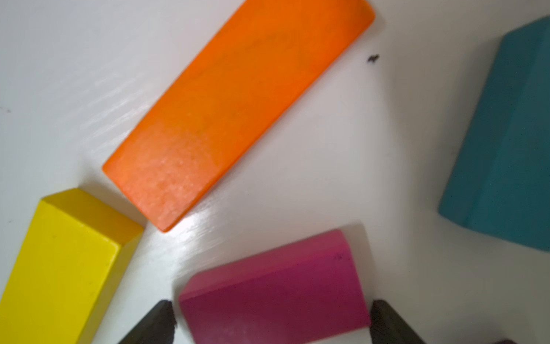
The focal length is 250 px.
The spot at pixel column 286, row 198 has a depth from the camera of 9 cm.
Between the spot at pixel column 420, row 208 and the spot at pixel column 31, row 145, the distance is 14 cm.
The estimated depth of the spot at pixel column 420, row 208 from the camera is 9 cm.
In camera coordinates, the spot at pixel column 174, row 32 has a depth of 8 cm.
